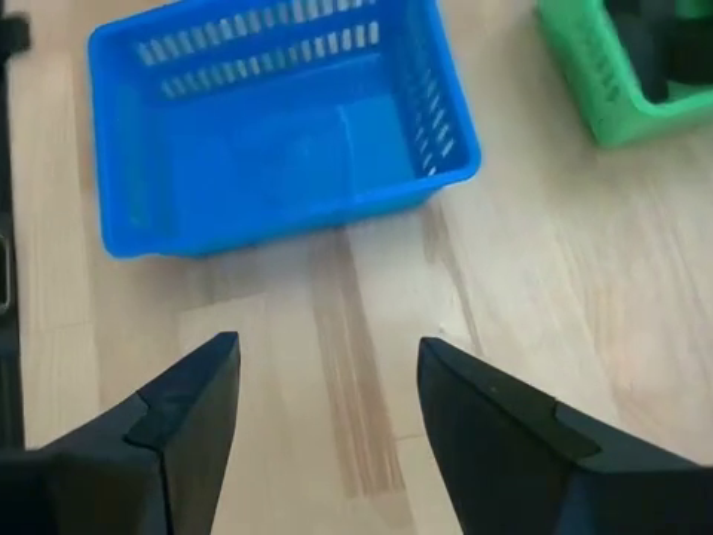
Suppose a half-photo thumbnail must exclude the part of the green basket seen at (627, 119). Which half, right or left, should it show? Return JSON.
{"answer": "left"}
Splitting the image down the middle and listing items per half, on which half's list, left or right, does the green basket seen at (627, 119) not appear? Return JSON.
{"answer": "left"}
